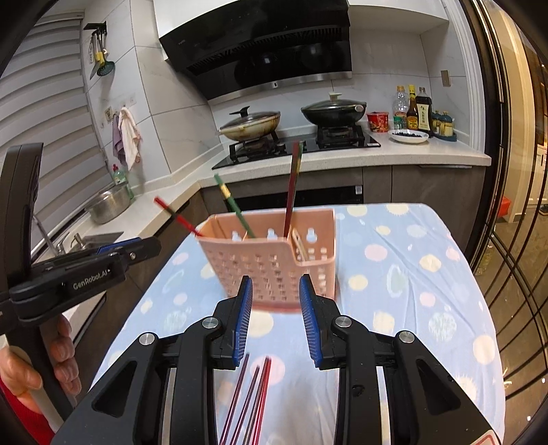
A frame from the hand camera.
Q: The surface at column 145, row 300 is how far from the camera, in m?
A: 0.390 metres.
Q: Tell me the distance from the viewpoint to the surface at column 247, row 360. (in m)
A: 0.255 metres.
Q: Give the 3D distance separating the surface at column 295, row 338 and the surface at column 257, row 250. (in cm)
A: 14.0 centimetres.
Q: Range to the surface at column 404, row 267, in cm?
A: 32.8 centimetres.
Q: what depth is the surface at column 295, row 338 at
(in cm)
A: 27.4 centimetres.
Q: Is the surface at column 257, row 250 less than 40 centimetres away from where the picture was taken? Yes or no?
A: Yes.
